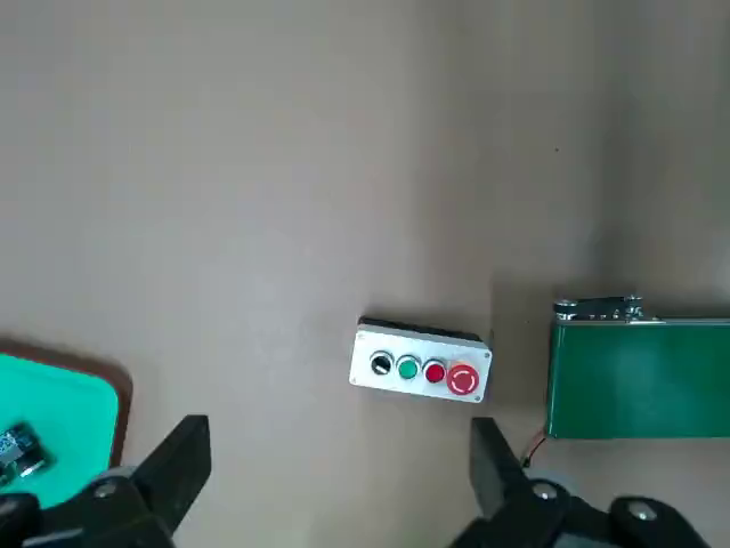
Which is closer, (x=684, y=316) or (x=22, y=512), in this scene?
(x=22, y=512)

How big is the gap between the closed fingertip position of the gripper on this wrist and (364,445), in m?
0.52

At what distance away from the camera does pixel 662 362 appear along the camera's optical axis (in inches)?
21.54

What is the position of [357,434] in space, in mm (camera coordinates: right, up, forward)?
(-13, -222, 637)

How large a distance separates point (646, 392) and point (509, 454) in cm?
55.0

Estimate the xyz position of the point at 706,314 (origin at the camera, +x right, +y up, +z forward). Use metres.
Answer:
(0.469, -0.047, 0.605)

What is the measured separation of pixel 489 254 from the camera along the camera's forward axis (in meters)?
0.59

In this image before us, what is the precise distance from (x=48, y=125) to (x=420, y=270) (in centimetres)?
51.8

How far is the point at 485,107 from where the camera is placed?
1.835ft

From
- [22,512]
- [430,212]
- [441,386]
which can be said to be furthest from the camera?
[430,212]

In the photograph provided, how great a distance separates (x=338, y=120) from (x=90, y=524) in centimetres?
53.9

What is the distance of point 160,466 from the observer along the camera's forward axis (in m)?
0.11

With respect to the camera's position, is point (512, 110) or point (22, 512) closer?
point (22, 512)

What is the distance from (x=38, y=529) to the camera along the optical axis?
0.09m

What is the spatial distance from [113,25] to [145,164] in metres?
0.17

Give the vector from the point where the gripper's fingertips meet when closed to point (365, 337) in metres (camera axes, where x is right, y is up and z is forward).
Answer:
(0.007, -0.019, 0.389)

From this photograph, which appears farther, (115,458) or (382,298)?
(115,458)

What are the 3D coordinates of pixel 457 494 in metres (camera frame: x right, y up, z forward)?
(0.135, -0.318, 0.653)

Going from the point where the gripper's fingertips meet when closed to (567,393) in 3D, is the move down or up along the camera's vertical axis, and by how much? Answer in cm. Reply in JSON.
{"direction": "down", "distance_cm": 9.2}

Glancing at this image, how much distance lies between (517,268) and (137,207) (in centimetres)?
51.3

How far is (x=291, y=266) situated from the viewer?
0.60 meters

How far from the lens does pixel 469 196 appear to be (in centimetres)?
57.9

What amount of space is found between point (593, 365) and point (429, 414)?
0.23 meters

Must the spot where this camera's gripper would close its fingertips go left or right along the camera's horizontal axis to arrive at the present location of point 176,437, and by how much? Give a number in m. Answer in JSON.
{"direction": "left", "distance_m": 0.045}

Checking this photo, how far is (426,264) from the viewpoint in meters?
0.59

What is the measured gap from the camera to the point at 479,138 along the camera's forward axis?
566 mm

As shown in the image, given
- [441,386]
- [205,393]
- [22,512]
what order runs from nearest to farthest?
[22,512] < [441,386] < [205,393]
